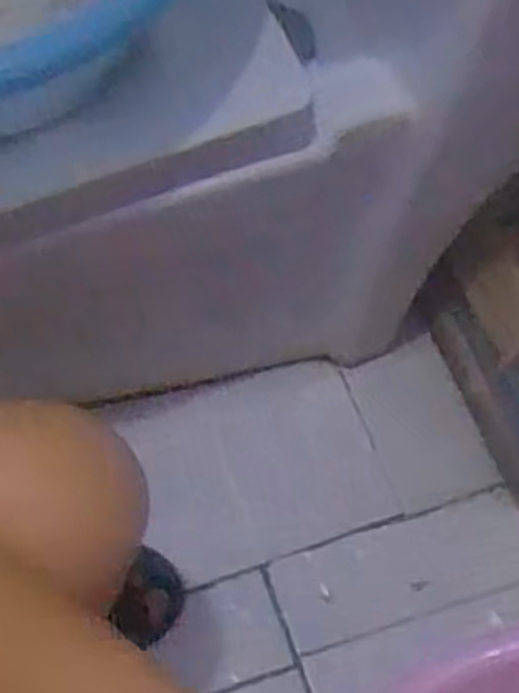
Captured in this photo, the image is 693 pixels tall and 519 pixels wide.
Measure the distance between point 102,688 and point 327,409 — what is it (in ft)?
2.304

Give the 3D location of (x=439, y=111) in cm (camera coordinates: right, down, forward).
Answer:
(12.8, -16.7, 72.4)

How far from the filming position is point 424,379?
3.575 feet

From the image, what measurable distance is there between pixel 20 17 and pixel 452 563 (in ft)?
2.227

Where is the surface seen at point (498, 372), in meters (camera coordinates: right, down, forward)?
(0.250, 0.028, 1.060)

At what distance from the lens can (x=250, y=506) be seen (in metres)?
1.034

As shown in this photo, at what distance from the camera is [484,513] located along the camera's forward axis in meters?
1.042

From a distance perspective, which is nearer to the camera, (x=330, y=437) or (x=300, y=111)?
(x=300, y=111)

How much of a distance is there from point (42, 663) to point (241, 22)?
54.7 cm

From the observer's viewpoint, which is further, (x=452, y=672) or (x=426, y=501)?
(x=426, y=501)

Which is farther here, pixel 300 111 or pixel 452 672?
pixel 300 111

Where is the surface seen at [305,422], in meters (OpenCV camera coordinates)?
(0.050, 0.084, 1.082)

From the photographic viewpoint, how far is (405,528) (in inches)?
40.67

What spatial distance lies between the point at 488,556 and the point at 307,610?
193mm

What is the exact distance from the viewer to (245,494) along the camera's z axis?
103.8cm

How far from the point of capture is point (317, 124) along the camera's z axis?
67.0cm

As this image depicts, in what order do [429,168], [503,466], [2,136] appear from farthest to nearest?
[503,466]
[429,168]
[2,136]

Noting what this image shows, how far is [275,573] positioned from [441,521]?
18.2 centimetres

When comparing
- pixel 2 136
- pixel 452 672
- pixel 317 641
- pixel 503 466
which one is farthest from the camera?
pixel 503 466

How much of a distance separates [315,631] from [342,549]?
92mm

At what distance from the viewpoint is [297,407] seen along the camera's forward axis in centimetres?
108.7

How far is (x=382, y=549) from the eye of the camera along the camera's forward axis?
1022 millimetres

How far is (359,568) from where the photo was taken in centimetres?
101.3
